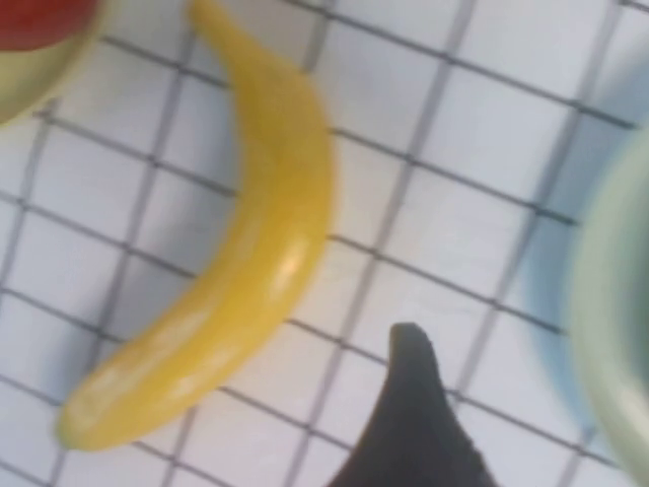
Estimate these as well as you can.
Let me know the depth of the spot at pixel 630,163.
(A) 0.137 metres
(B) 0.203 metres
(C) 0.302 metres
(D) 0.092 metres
B
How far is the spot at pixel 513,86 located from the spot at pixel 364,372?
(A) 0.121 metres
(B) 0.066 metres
A
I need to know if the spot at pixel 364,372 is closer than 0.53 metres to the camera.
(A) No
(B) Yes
B
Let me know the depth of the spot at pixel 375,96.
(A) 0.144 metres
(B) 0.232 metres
B
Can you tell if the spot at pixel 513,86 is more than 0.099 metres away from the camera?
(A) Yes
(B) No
A
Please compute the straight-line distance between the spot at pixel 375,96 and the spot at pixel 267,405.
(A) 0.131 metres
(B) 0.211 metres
A
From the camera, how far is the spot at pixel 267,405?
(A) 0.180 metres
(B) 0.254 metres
B
